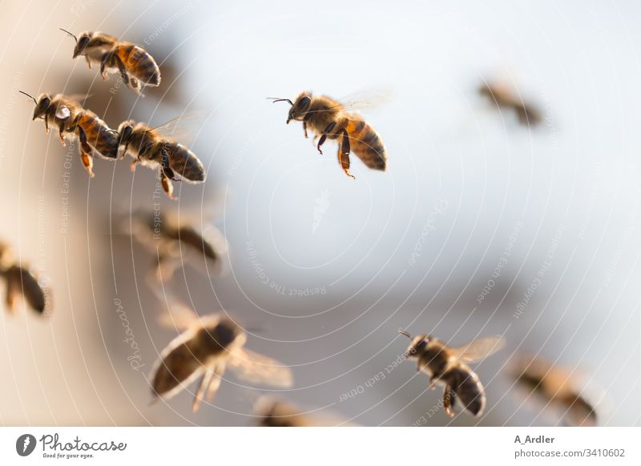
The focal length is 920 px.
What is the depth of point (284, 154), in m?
0.126
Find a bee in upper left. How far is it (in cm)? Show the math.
Position in the image: (118, 59)
Edge pixels: (60, 28), (159, 80)
Apparent size = √((159 − 60)² + (80 − 28)²) = 112 px
Real size ≈ 1.5 cm
Depth = focal length × real size ÷ apparent size = 920 × 1.5 ÷ 112 = 12.3 cm
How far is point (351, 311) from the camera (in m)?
0.128
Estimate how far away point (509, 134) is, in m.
0.129
